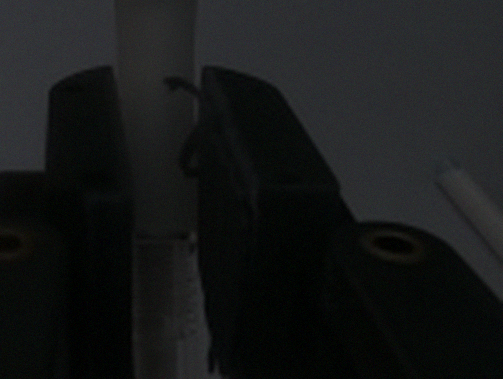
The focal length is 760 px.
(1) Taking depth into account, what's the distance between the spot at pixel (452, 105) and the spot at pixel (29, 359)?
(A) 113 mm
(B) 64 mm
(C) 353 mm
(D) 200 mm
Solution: C
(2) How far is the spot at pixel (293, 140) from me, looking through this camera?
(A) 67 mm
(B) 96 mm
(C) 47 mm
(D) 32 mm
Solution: B
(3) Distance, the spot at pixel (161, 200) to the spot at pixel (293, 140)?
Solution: 19 mm.
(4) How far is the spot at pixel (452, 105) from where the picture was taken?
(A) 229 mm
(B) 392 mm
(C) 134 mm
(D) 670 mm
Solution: B
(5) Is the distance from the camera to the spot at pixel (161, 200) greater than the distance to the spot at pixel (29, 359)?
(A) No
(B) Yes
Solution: B
